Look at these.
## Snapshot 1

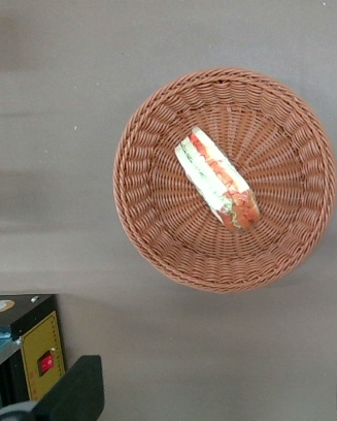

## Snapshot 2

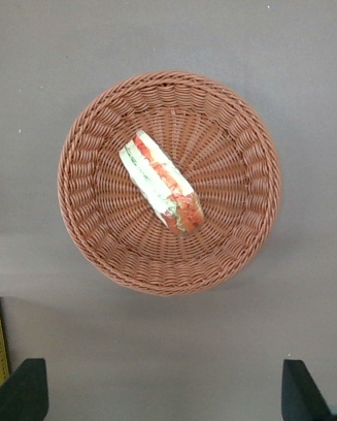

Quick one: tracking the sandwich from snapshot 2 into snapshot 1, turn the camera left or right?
Right.
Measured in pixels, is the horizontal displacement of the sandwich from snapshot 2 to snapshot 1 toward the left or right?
Right.
